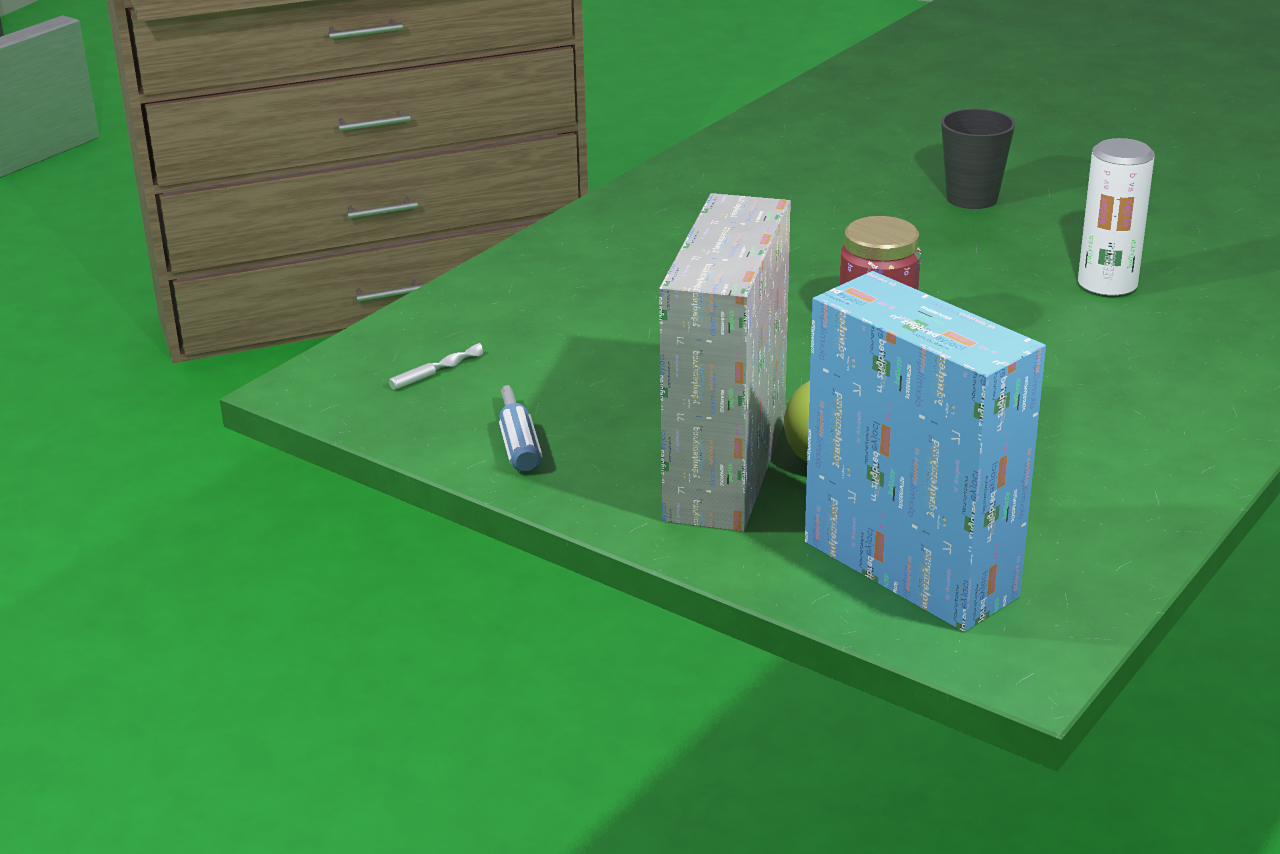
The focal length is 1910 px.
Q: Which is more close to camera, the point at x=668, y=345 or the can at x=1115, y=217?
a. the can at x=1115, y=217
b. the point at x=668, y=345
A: b
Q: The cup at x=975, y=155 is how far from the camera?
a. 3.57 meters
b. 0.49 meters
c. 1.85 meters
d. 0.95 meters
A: c
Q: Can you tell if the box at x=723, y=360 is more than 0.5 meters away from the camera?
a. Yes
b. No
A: a
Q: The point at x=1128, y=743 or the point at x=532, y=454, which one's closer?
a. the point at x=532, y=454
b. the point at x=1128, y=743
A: a
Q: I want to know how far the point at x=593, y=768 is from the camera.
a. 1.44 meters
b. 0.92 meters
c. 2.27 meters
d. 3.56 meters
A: c
